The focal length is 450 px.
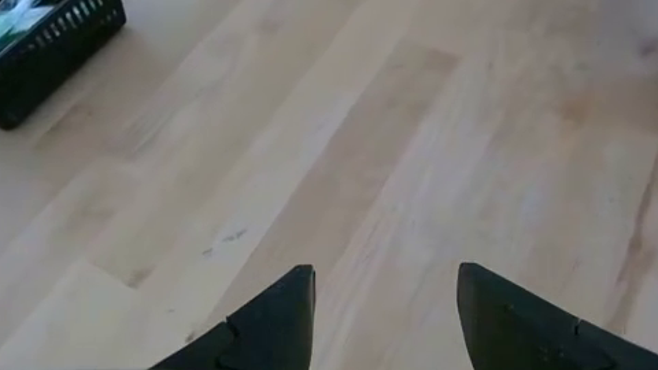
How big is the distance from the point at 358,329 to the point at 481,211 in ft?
0.33

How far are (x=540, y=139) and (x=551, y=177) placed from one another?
0.03 m

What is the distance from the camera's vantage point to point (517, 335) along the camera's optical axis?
7.4 cm

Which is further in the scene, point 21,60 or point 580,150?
point 21,60

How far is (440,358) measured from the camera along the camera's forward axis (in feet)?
0.72

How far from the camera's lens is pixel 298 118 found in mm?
308

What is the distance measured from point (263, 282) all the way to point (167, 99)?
0.16m

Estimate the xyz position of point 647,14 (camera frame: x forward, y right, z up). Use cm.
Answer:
(32.6, 23.8, 12.7)

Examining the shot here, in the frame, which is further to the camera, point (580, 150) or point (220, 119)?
point (220, 119)

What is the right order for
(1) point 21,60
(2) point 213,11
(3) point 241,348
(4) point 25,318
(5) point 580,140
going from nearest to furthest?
(3) point 241,348, (4) point 25,318, (5) point 580,140, (1) point 21,60, (2) point 213,11

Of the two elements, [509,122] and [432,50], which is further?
[432,50]

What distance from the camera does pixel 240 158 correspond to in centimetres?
29.6

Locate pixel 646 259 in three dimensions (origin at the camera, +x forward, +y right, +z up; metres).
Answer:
(0.233, 0.173, -0.041)

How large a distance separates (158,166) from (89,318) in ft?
0.34

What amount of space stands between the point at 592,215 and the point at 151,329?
0.26 metres

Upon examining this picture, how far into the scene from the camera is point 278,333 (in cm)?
7.1

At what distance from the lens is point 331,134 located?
0.30 m

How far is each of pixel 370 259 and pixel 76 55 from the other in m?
0.28

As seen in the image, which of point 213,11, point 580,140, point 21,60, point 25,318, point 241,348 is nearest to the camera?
point 241,348

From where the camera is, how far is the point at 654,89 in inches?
11.43

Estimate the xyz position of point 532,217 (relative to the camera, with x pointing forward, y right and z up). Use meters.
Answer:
(0.253, 0.118, -0.019)

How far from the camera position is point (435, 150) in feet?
0.93

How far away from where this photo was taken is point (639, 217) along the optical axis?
0.25 meters
